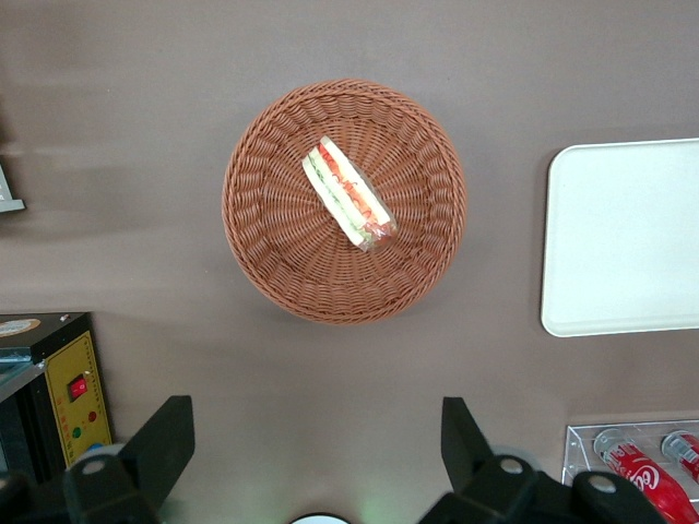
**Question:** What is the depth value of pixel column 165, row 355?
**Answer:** Looks like 0.610 m.

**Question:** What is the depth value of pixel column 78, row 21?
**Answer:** Looks like 0.502 m.

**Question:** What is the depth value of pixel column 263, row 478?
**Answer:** Looks like 0.664 m.

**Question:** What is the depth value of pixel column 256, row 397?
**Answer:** Looks like 0.630 m.

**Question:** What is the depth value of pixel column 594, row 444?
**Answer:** Looks like 0.646 m.

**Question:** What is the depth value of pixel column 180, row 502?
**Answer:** Looks like 0.673 m.

